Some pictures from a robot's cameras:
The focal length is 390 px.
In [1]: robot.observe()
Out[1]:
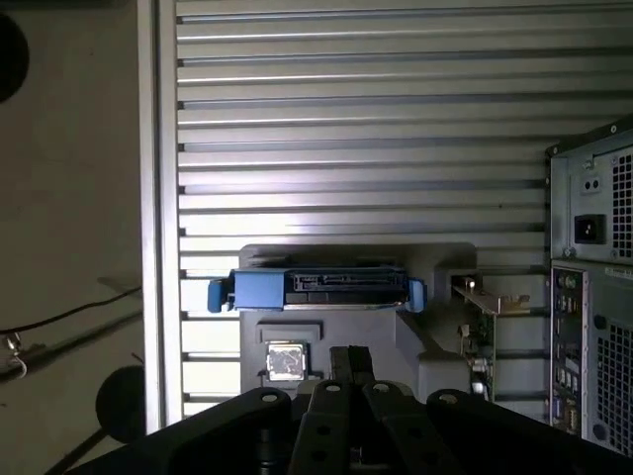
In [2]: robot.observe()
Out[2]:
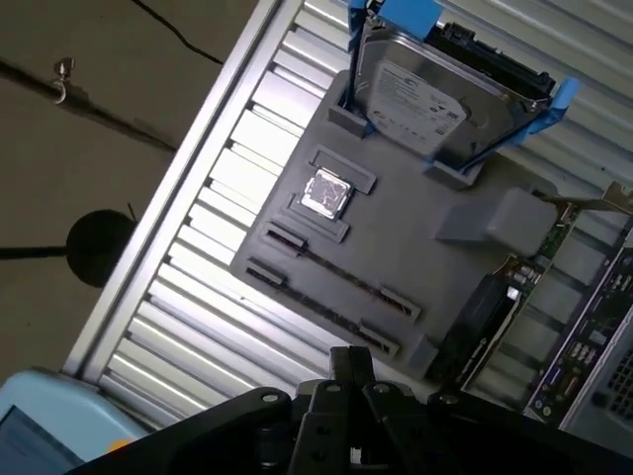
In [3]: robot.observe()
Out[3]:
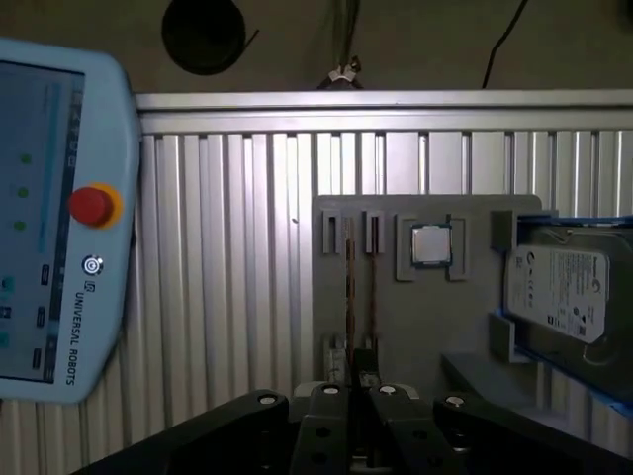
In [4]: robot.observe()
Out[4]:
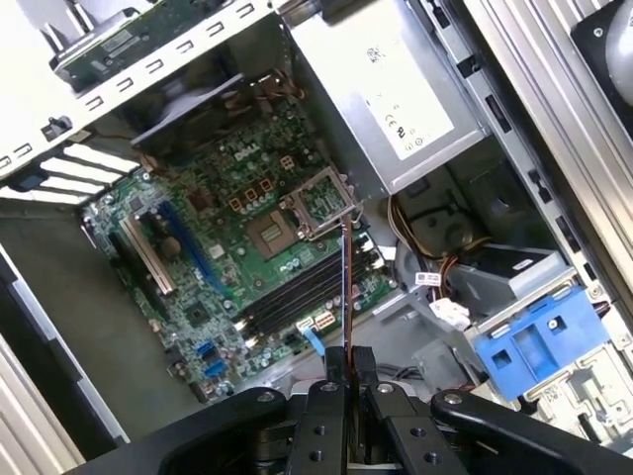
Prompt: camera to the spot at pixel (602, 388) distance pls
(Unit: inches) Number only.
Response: 10.5

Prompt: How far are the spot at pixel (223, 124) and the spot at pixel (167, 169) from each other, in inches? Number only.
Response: 4.1

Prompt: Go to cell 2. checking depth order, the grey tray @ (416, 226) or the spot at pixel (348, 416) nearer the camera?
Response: spot at pixel (348, 416)

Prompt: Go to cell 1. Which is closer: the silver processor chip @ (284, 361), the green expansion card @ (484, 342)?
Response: green expansion card

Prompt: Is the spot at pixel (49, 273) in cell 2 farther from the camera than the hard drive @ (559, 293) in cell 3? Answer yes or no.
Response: yes

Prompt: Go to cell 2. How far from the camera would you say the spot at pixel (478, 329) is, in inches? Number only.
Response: 10.7

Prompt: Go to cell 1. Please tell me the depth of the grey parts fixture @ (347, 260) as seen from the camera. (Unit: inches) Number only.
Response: 14.3

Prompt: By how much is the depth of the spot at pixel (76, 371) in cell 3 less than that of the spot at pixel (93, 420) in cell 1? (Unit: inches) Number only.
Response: 35.9

